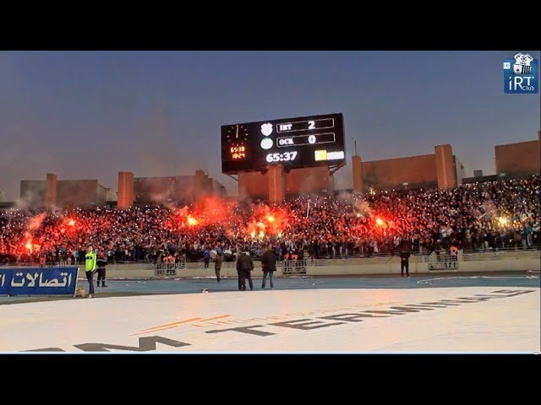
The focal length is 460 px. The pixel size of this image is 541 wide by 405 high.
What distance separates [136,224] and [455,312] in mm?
26771

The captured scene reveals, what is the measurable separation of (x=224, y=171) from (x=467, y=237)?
17.5 m

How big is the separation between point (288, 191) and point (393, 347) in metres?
32.1

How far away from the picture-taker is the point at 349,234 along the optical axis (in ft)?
88.7

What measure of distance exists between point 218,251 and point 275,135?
449 inches

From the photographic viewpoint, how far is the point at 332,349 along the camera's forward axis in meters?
5.02

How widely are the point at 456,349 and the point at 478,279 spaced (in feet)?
42.1

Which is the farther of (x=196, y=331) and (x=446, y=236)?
(x=446, y=236)

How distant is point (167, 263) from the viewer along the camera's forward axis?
1067 inches

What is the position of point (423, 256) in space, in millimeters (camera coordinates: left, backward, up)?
(-7622, -23141, -2724)

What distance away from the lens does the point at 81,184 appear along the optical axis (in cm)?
3369

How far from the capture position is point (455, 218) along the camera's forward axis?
24.8 metres

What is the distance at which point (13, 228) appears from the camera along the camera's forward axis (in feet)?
89.8

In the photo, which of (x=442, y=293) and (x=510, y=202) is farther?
(x=510, y=202)

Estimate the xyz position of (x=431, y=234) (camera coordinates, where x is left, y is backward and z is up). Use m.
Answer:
(-8.43, -24.25, -1.66)

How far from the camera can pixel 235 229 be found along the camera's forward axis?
104ft

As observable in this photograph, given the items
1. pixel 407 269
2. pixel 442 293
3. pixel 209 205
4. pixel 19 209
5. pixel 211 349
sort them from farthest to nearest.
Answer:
pixel 209 205 → pixel 19 209 → pixel 407 269 → pixel 442 293 → pixel 211 349

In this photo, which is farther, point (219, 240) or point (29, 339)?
point (219, 240)

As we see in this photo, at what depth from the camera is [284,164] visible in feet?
108

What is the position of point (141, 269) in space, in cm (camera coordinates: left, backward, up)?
(757, -2719, -394)

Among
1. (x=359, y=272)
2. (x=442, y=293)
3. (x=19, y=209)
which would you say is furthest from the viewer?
(x=19, y=209)

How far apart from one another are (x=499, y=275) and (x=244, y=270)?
10400 mm

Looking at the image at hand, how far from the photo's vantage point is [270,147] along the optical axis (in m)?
33.0
